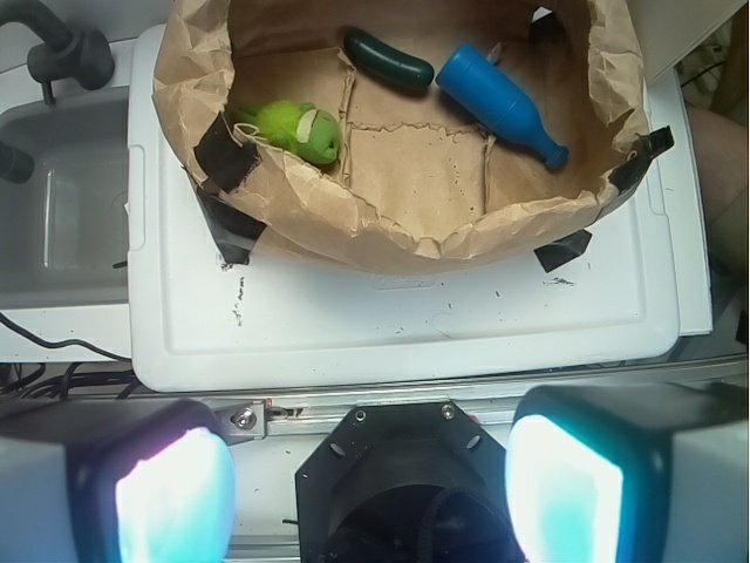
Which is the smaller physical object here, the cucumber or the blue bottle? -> cucumber
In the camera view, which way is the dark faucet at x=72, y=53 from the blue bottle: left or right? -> left
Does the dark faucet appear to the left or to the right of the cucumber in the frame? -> left
